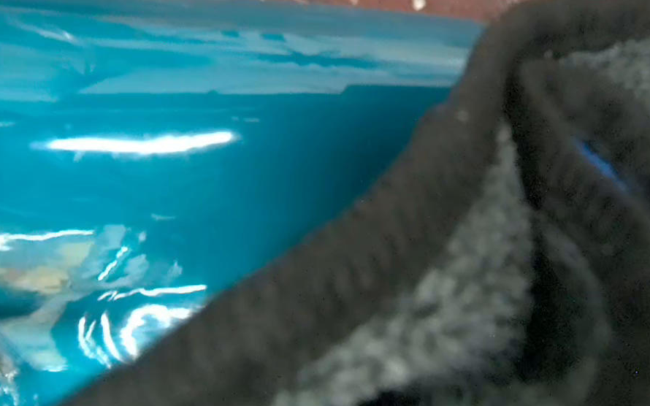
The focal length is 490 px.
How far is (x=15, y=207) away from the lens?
0.093 metres

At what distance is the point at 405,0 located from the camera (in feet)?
0.301

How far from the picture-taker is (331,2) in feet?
0.310

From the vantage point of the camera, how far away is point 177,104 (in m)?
0.083

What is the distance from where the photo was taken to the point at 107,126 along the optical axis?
85mm
